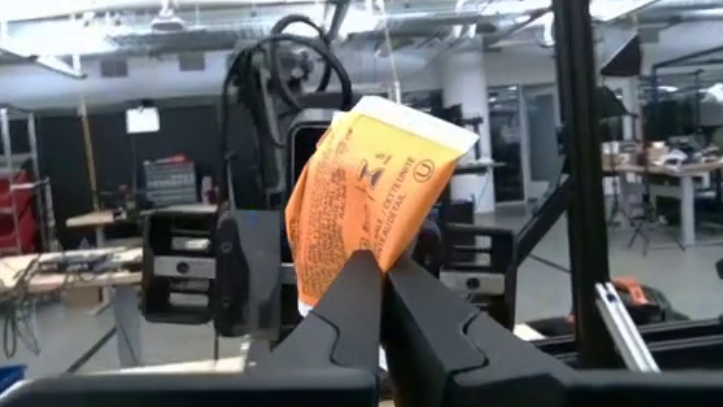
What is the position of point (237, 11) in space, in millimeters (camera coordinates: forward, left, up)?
(4514, 1145, 1772)

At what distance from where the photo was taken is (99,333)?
309.4 cm

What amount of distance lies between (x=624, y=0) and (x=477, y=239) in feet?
18.029

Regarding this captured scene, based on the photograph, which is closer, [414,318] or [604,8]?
[414,318]

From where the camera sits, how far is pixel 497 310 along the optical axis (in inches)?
9.70

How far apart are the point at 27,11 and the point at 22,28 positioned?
39.4 cm

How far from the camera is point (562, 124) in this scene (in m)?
0.597

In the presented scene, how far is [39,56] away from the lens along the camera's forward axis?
429.2cm

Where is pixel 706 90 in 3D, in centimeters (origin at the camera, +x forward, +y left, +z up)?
(490.4, -329.8, 108.5)

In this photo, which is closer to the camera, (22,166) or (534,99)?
(22,166)

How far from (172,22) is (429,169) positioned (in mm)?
4835

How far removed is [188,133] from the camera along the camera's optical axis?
4.421 m

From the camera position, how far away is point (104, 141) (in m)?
4.317

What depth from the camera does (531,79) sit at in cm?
498.5

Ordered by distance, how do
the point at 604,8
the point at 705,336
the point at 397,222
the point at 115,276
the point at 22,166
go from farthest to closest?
the point at 604,8 > the point at 22,166 > the point at 115,276 > the point at 705,336 > the point at 397,222

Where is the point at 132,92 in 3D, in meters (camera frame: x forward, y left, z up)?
(4.505, 2.128, 1.035)

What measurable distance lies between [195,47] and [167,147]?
1.013 metres

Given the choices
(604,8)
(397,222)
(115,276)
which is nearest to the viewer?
(397,222)

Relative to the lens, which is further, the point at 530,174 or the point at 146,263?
the point at 530,174

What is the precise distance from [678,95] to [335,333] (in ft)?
18.971

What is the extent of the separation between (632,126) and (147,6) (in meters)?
4.551

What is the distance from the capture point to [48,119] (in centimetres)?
426.2

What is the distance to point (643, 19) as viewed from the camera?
4921mm
